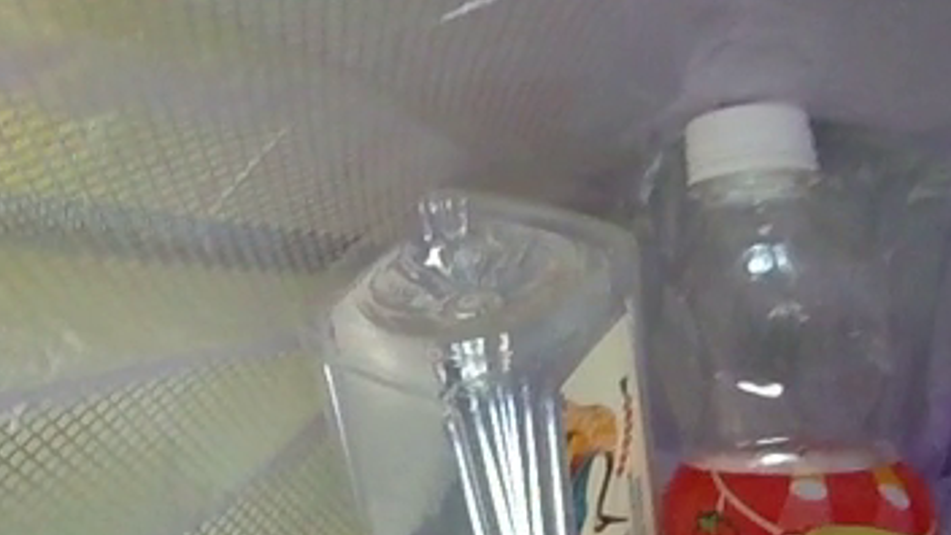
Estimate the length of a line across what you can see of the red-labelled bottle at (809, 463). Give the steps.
Actual size ~ 5.0 cm
Endpoints: (682, 463), (903, 463)
Apparent size = 903 - 682 = 221 px
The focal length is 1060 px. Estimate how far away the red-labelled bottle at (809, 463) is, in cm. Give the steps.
Distance = focal length * actual size / apparent size = 1060 * 5.0 / 221 = 24.0 cm
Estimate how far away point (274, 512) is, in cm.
25.1
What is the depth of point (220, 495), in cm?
23.3
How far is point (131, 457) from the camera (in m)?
0.206
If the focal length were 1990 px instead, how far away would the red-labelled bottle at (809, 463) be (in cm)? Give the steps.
Distance = focal length * actual size / apparent size = 1990 * 5.0 / 221 = 45.0 cm
